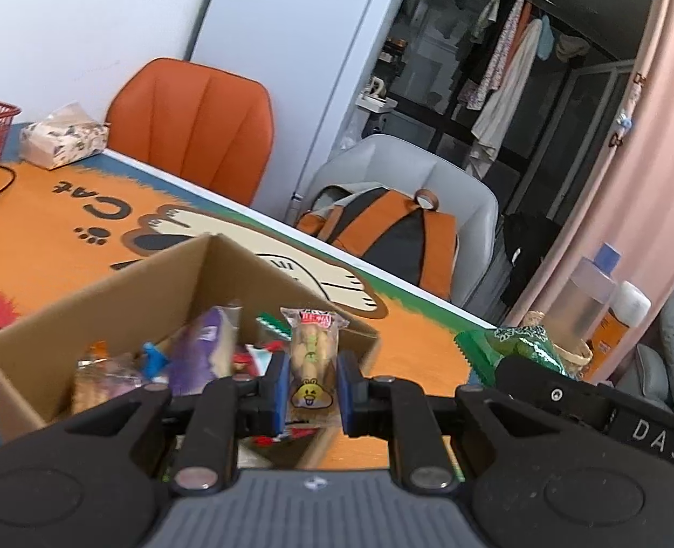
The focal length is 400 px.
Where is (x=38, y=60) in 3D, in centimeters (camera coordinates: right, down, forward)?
(-62.3, -45.0, 57.9)

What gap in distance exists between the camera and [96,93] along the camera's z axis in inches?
32.19

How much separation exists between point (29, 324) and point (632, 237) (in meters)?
2.021

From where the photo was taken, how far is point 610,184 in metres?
1.402

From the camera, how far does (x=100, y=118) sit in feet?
2.892

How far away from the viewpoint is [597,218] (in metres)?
1.472

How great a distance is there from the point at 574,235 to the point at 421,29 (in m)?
2.377

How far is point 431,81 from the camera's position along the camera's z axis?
3.068 metres

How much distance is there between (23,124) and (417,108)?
307.0 centimetres

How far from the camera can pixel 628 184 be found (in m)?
1.388

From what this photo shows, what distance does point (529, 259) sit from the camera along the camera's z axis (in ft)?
5.785

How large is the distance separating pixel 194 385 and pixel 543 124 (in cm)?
355.3

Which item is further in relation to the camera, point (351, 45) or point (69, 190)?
point (351, 45)

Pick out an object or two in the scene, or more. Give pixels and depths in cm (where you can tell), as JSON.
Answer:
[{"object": "orange chair", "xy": [194, 127], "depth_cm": 104.9}, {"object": "clear snack packet", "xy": [313, 364]}, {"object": "green packet", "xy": [513, 345], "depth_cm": 18.2}, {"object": "open cardboard box", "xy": [103, 307], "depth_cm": 21.3}, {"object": "backpack", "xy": [394, 234], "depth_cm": 86.3}]

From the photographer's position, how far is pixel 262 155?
106.2cm

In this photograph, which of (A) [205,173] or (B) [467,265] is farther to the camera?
(A) [205,173]

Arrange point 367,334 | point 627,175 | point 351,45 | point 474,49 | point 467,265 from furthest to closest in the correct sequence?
point 474,49, point 627,175, point 351,45, point 467,265, point 367,334

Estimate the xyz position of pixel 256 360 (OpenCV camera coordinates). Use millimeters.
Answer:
(-52, 57, 257)
